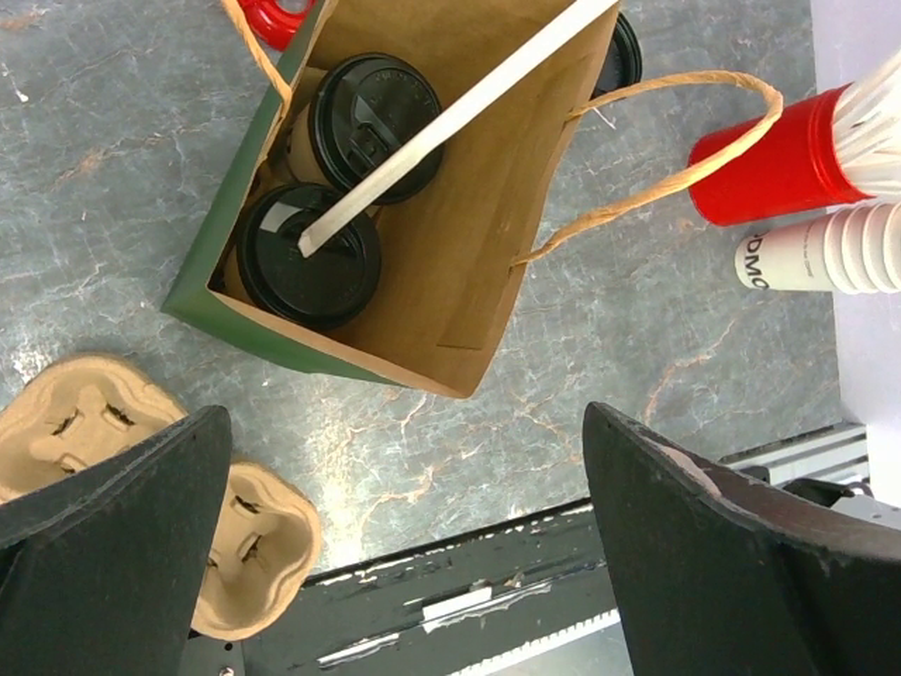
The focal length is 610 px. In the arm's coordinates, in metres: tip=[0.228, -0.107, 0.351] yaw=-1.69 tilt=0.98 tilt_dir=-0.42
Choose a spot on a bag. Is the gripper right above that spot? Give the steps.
Bag: pixel (421, 341)
Where the gripper would land: (222, 379)
Error right in the picture ≈ 0.068 m
Error up in the picture ≈ 0.023 m
Picture right, in the arm's axes = (cos(yaw), sin(yaw)) = (cos(-1.69), sin(-1.69)) = (-0.119, -0.993)
Picture up, in the arm's axes = (-sin(yaw), cos(yaw)) = (0.993, -0.119)
Move = error right × picture right + error up × picture up = 0.068 × (-0.119, -0.993) + 0.023 × (0.993, -0.119) = (0.015, -0.070) m
Goal = tip + move = (0.228, -0.107) + (0.015, -0.070) = (0.243, -0.177) m
Distance to move = √(0.015² + (-0.070)²) = 0.072 m
Lined up (within 0.02 m)? 0.072 ≥ 0.02, so no
